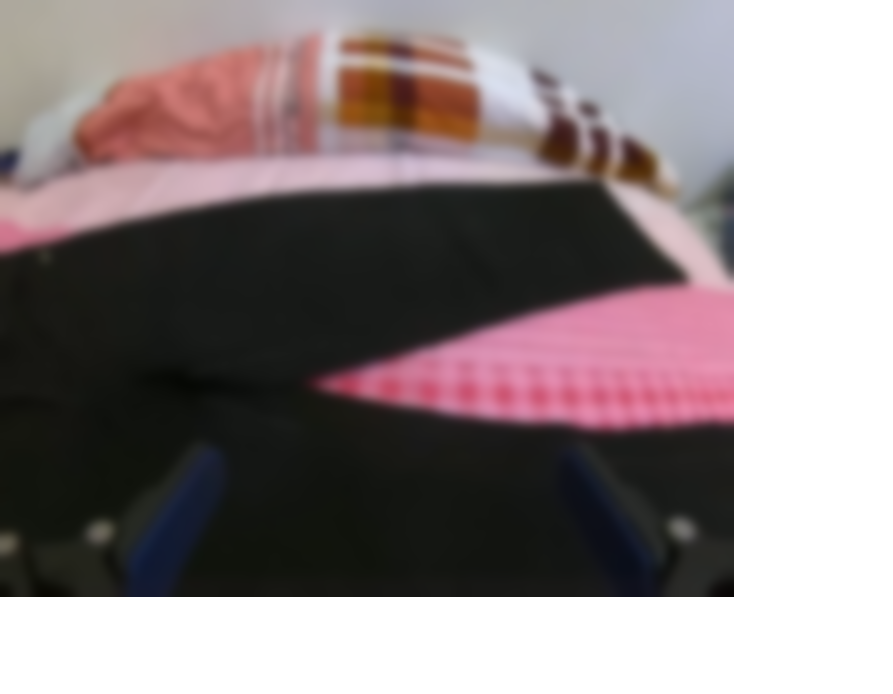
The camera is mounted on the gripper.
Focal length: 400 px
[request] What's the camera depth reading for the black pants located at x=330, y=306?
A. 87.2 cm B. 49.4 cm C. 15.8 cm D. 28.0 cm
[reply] D. 28.0 cm
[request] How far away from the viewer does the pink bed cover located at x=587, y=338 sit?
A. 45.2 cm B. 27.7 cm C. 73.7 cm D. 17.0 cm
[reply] B. 27.7 cm
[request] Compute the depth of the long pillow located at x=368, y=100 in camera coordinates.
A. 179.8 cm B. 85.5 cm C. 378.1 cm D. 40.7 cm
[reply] D. 40.7 cm
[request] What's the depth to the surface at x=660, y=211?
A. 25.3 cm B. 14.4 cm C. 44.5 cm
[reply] C. 44.5 cm
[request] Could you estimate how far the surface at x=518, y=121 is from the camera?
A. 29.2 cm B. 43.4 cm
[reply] B. 43.4 cm
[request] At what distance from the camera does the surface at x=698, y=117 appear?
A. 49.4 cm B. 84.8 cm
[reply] A. 49.4 cm
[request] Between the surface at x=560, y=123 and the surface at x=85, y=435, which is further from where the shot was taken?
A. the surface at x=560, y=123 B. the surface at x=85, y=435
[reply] A. the surface at x=560, y=123
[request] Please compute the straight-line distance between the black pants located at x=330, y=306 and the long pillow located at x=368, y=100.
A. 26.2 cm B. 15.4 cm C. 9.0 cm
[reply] A. 26.2 cm
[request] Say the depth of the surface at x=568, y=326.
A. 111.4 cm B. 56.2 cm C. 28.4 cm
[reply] C. 28.4 cm
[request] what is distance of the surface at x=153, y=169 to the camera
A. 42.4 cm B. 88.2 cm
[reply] A. 42.4 cm
